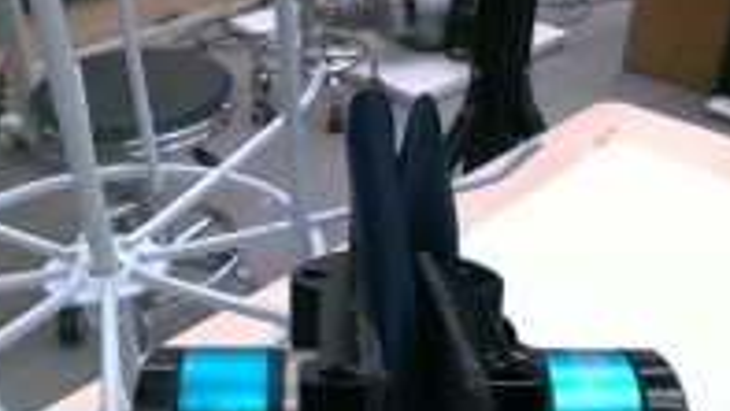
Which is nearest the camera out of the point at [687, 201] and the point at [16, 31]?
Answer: point at [687, 201]
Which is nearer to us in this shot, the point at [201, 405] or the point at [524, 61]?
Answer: point at [201, 405]
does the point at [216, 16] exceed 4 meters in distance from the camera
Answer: nope
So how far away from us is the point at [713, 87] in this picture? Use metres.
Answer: 2.31
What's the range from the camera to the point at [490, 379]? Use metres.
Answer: 0.08
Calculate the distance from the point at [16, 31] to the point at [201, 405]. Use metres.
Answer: 1.89
